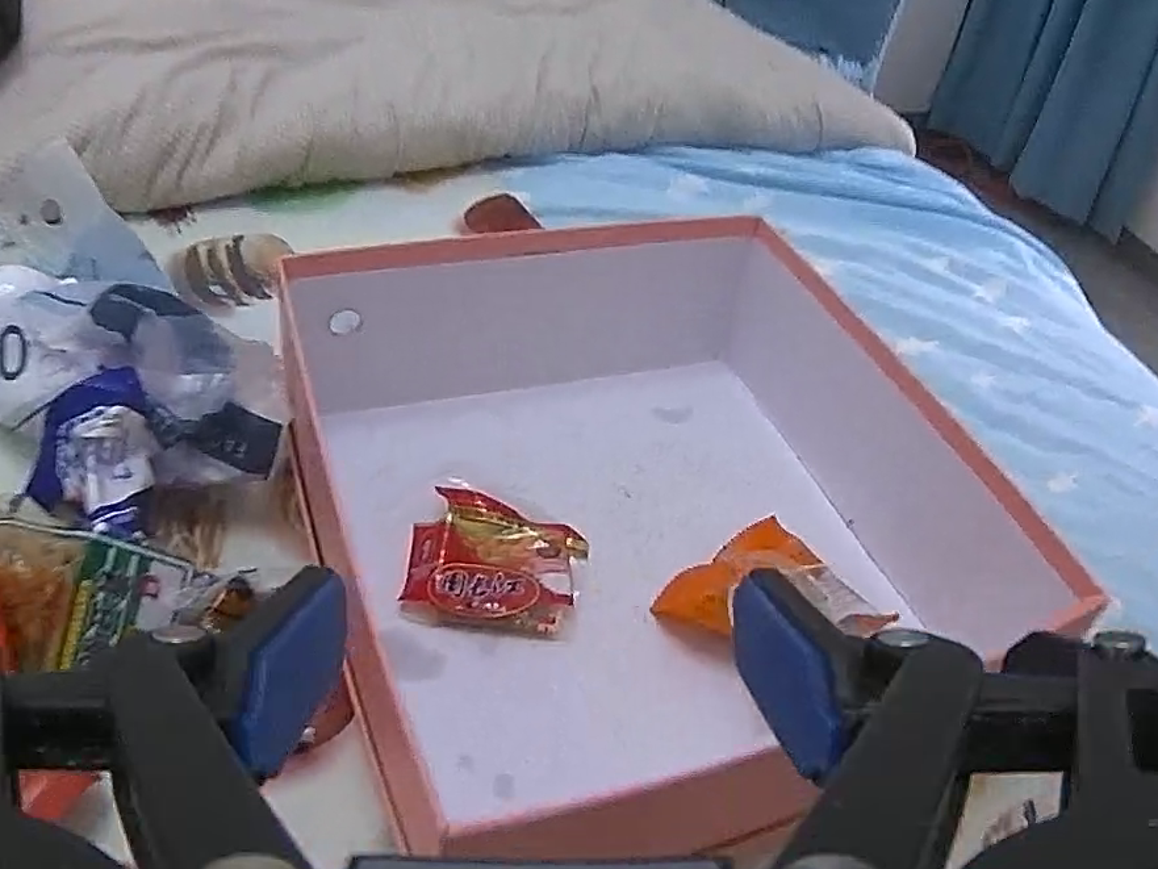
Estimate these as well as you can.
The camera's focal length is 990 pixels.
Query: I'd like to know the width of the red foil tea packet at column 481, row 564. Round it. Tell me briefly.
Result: 3 inches or so.
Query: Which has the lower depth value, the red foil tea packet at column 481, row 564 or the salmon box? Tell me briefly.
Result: The red foil tea packet is nearer the lens.
